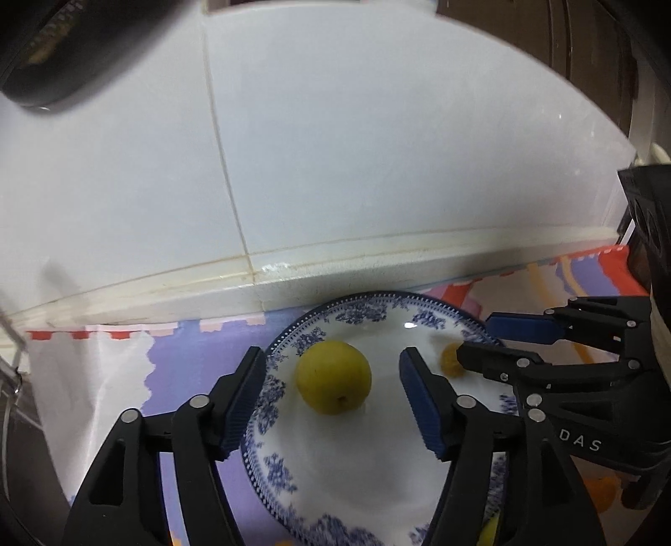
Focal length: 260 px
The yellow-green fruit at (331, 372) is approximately 5 centimeters in width.
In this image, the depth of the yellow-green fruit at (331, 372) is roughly 15 centimeters.
